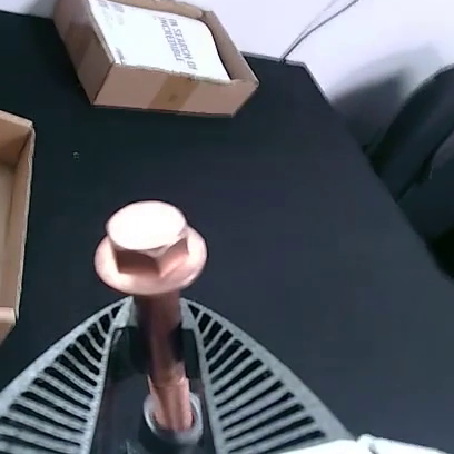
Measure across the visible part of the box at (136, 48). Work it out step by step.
Actual span ≈ 18.5 cm
Endpoints: (64, 42), (242, 57)
Span in the image = sqrt((242 - 64)^2 + (57 - 42)^2) = 179 px
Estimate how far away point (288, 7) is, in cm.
64.3
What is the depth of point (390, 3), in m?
0.729
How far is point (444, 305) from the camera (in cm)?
58.6
